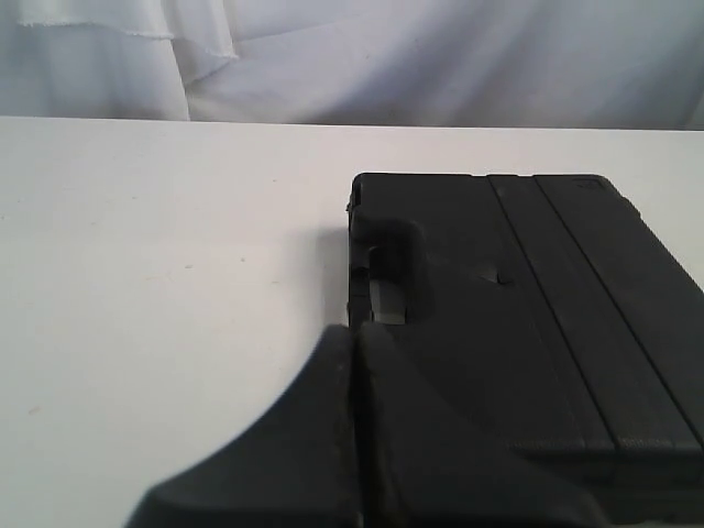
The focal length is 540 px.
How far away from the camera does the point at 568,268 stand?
33.8cm

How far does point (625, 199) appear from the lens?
0.414m

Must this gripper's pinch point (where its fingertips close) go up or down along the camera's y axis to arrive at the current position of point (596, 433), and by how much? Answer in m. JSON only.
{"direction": "down", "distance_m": 0.052}

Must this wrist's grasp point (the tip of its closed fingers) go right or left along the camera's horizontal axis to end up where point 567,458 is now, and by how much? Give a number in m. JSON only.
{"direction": "right", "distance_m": 0.090}

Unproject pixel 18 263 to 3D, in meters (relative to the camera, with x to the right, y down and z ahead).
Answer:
(-0.262, 0.019, 0.431)

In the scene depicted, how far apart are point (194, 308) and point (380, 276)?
0.137m

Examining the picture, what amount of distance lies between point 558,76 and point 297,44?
405 millimetres

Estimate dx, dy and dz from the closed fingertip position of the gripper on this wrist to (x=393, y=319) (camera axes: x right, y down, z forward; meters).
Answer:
(0.028, 0.024, 0.257)

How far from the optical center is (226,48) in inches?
32.60

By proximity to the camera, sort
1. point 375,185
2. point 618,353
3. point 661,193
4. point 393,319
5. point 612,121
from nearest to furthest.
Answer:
point 618,353
point 393,319
point 375,185
point 661,193
point 612,121

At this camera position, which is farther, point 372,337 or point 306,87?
point 306,87

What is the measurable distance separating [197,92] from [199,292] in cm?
58.5

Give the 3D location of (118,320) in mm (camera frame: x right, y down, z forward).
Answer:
(-160, 56, 377)

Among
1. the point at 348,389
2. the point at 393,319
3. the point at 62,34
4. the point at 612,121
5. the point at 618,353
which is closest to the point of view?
the point at 348,389

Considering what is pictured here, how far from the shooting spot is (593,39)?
2.651 ft

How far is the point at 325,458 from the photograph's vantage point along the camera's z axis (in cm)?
6.5

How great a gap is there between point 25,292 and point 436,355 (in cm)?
31.0

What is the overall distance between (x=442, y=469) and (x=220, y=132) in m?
0.625

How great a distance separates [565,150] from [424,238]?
1.088ft

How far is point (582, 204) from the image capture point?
1.332 ft

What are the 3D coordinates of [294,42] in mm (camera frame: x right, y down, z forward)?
(-85, -302, 832)

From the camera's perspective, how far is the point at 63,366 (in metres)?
0.343

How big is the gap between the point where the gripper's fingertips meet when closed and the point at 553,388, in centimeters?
17.1

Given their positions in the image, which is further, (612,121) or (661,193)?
(612,121)

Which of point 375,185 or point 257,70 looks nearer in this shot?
point 375,185

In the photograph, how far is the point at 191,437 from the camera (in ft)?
0.987

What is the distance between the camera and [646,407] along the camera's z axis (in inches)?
9.83
